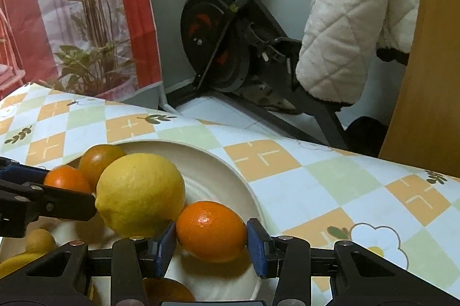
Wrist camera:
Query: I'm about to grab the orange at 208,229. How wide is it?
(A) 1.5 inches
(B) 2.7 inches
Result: A
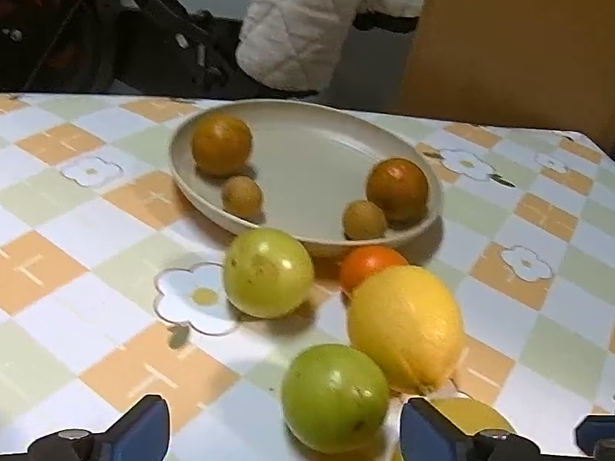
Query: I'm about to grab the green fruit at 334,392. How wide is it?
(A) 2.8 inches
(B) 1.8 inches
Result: B
